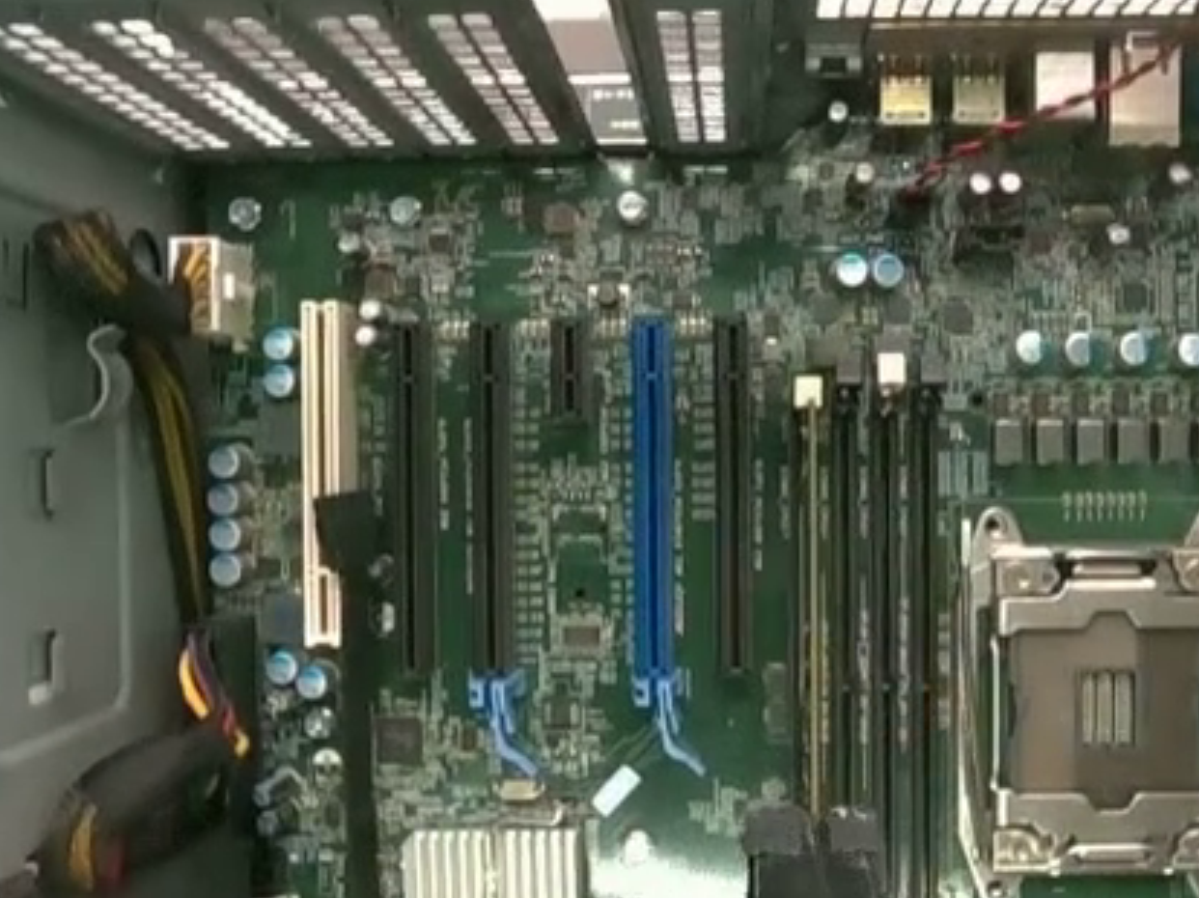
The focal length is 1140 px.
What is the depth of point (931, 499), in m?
0.290
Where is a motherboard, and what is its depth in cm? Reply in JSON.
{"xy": [980, 508], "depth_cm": 29.4}
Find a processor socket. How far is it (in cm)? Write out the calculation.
Pixel: (1101, 656)
Edges: (1103, 544), (1107, 871)
Apparent span = √((1107 - 1103)² + (871 - 544)²) = 327 px
Physical span ≈ 8.4 cm
Distance = focal length × physical span / apparent span = 1140 × 8.4 / 327 = 29.3 cm
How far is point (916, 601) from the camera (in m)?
0.293
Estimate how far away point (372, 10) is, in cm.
19.7
